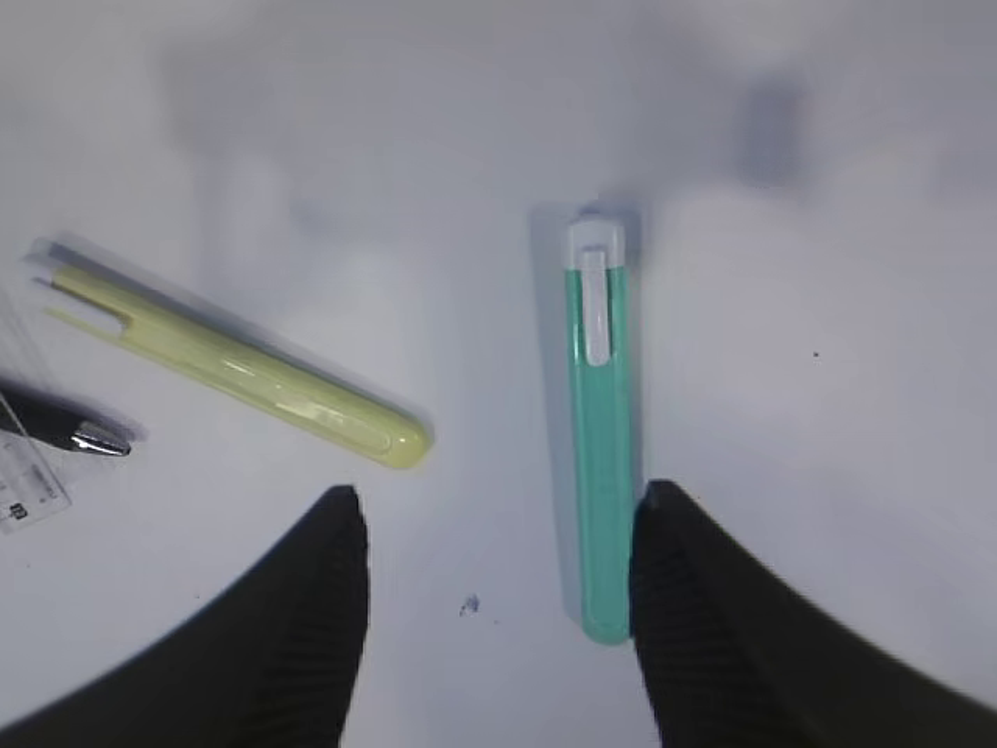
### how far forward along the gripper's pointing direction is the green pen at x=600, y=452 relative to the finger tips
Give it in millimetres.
74 millimetres

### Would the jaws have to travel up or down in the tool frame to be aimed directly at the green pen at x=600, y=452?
down

